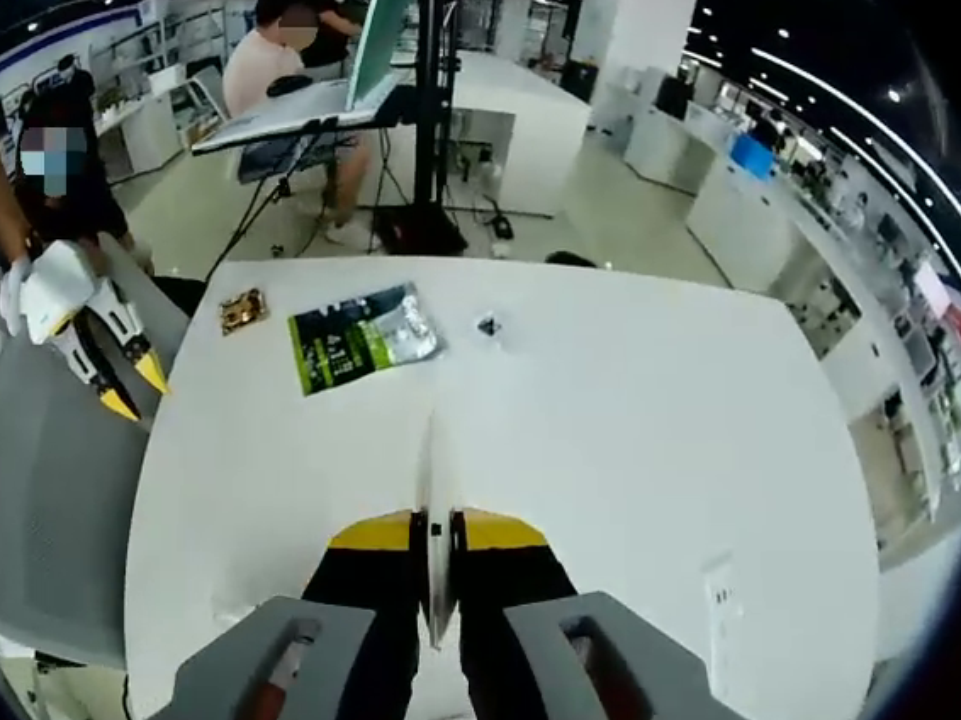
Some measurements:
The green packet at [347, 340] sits 37.8 cm from the camera.
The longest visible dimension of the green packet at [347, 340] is 14.9 cm.
